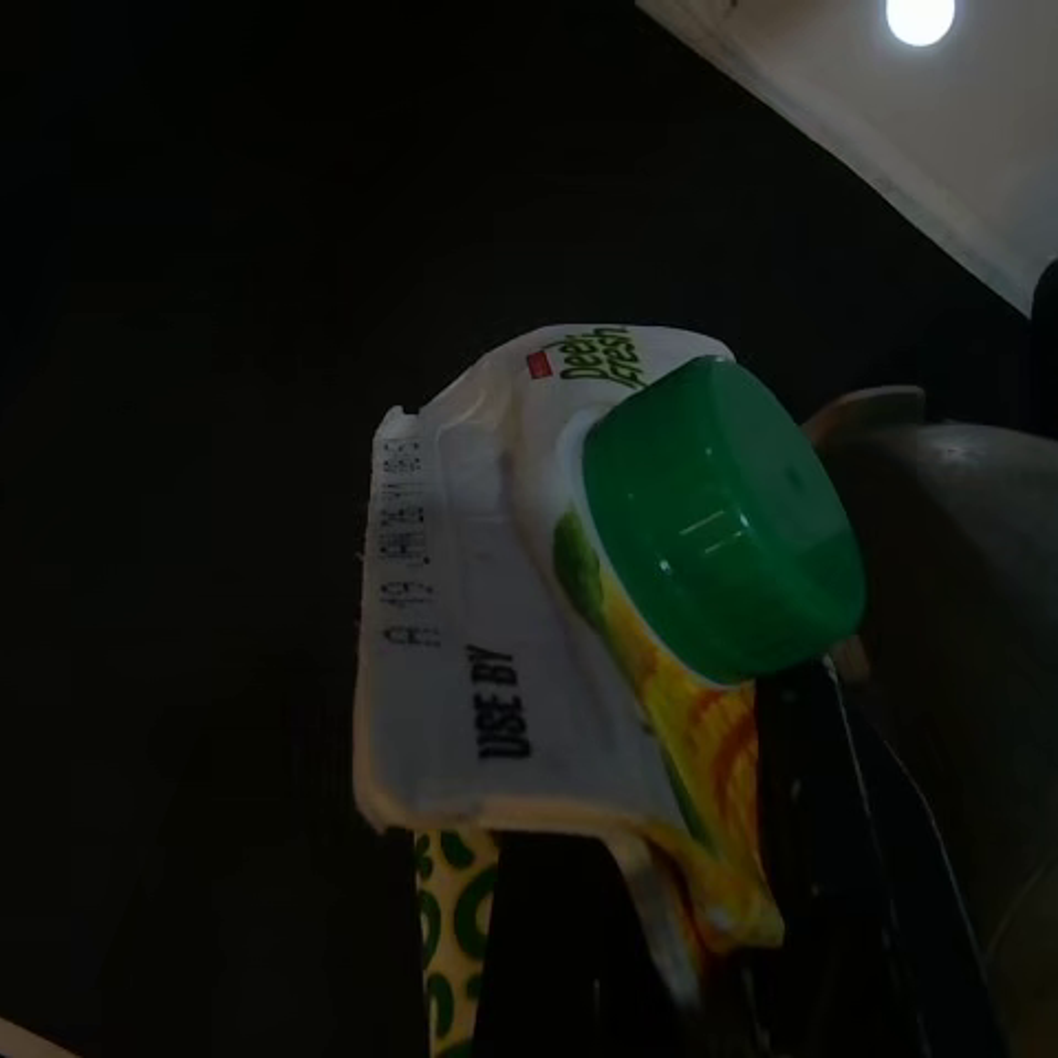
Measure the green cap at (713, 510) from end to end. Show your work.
Physical span ≈ 2.5 cm
Opposite edges: (648, 390), (797, 663)
Span in pixels = √((797 − 648)² + (663 − 390)²) = 311 px
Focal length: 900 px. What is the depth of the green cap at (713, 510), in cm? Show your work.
Depth = focal length × physical span / span in pixels = 900 × 2.5 / 311 = 7.2 cm
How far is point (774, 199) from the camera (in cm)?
59.3
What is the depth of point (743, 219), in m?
0.59
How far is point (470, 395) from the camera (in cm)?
10.1
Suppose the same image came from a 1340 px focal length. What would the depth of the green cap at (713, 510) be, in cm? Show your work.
Depth = focal length × physical span / span in pixels = 1340 × 2.5 / 311 = 10.8 cm
